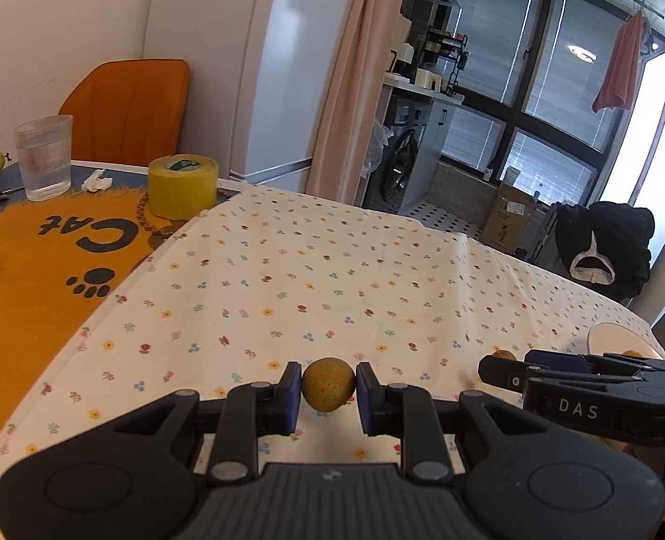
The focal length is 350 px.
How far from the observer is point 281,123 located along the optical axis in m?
0.87

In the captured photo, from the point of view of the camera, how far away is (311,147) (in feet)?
3.48

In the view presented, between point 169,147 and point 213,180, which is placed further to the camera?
point 169,147

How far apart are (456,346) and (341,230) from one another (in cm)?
18.9

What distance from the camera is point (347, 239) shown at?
1.209 ft

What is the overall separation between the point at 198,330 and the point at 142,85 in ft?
2.91

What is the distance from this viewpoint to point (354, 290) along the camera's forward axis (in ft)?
0.96

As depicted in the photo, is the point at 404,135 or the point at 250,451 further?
the point at 404,135

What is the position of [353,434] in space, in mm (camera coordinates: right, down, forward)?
(12, 93, 179)

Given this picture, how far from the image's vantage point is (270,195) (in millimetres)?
422

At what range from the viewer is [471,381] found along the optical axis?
0.23 metres

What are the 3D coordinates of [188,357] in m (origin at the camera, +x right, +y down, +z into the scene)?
(-0.084, 0.050, 0.183)

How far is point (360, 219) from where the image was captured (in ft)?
1.36

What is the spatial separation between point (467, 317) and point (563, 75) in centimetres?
267.9

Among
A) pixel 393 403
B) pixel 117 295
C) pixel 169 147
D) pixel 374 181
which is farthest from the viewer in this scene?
pixel 374 181

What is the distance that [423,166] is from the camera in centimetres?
222.5

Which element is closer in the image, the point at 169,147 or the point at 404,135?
the point at 169,147

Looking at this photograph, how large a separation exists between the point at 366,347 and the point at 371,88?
1057 millimetres

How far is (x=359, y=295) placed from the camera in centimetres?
28.8

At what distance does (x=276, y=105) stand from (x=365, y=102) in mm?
383

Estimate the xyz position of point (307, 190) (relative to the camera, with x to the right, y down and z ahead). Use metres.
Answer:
(-0.083, -0.268, 1.143)

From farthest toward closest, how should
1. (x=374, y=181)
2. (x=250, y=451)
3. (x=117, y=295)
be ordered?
1. (x=374, y=181)
2. (x=117, y=295)
3. (x=250, y=451)

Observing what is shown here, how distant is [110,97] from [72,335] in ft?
2.97
